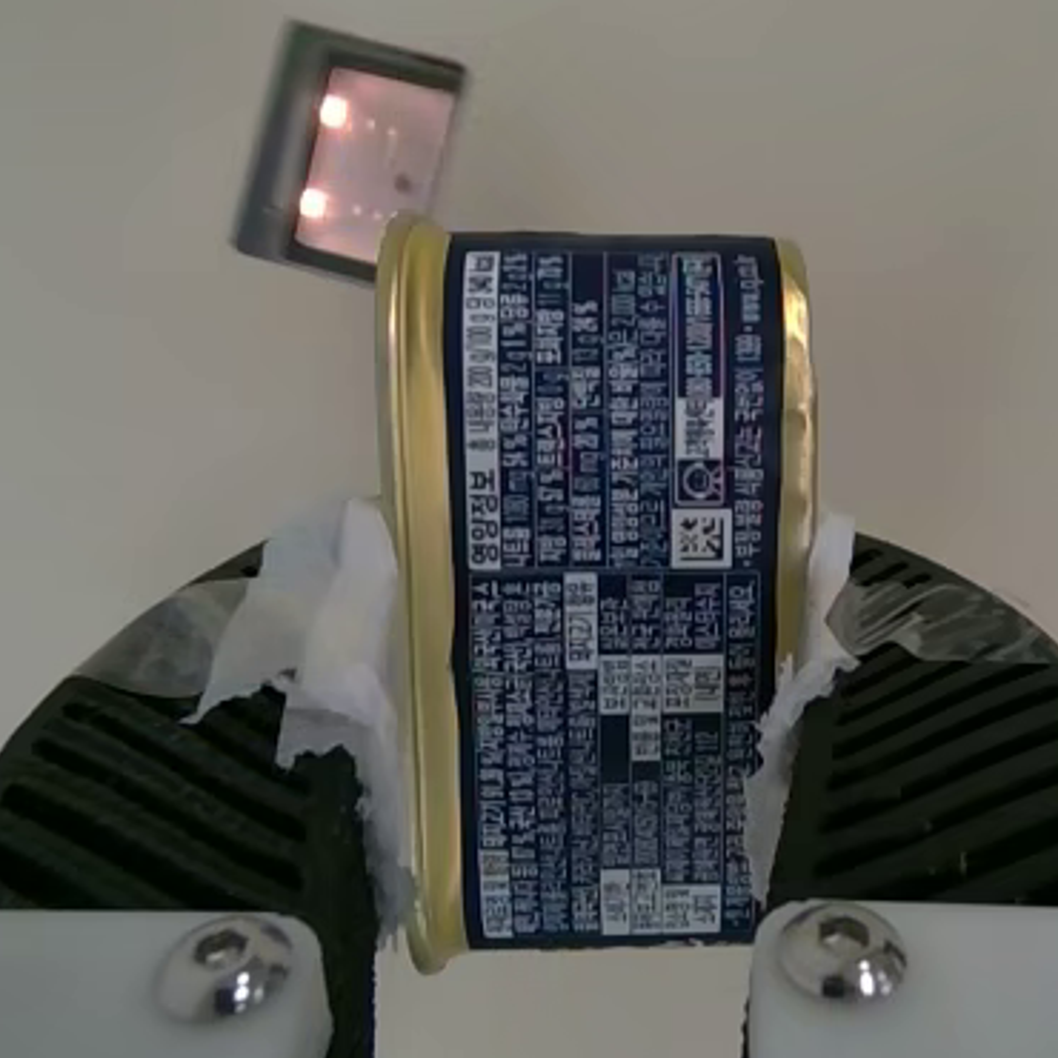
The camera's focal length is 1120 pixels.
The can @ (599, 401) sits 117 mm from the camera.
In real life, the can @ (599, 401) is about 78 mm long.
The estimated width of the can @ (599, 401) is 42 mm.
